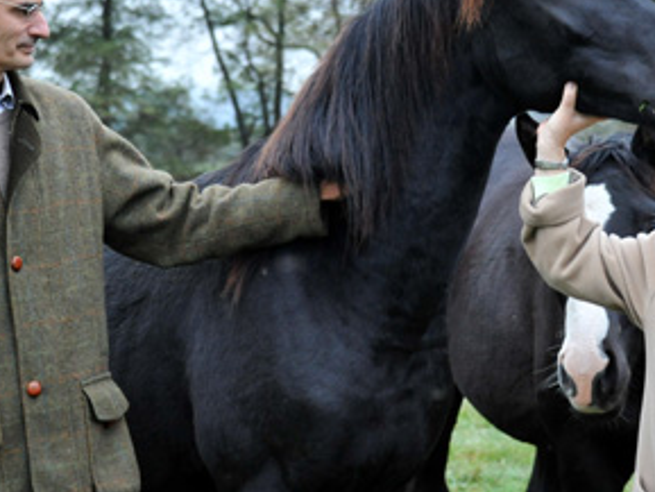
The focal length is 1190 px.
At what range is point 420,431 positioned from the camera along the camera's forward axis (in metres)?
2.74

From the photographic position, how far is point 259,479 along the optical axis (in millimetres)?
2678

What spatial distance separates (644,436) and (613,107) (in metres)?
0.69

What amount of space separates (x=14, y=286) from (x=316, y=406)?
2.33 feet

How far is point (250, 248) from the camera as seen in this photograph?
277 centimetres

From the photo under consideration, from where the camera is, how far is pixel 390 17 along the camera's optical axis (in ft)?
9.02

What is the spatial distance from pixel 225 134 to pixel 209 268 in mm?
28036

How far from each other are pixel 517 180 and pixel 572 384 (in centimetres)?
194

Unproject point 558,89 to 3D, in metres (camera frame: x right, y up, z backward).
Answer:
(0.50, 0.34, -2.57)

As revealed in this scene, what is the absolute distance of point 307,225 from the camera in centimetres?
271

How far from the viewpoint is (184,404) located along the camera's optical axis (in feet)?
9.73

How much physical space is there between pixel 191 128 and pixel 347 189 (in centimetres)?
2730

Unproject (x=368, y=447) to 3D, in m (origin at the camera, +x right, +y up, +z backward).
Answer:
(0.09, -0.45, -2.64)

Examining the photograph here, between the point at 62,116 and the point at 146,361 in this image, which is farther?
the point at 146,361

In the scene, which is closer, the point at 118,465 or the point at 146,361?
the point at 118,465

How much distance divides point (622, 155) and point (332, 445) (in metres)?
1.58

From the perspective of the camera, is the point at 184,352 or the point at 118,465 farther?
the point at 184,352

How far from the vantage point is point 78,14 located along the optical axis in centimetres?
2925

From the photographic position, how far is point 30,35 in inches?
92.1

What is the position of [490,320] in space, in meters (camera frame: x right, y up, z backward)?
(0.62, -0.28, -4.56)

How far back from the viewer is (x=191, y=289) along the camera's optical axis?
2.99 meters
